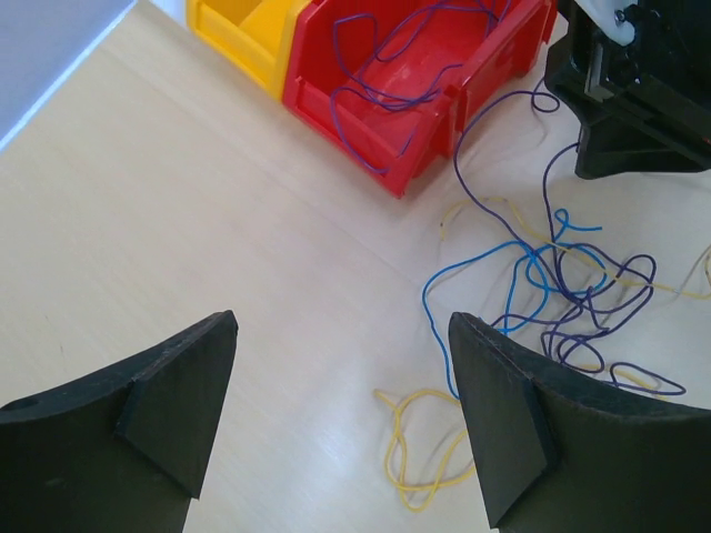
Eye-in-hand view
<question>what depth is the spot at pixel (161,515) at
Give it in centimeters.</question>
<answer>9.4</answer>
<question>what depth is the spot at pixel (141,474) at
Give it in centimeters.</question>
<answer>8.6</answer>
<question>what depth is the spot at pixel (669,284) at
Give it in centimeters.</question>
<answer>27.4</answer>
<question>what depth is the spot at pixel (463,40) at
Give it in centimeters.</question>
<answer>33.9</answer>
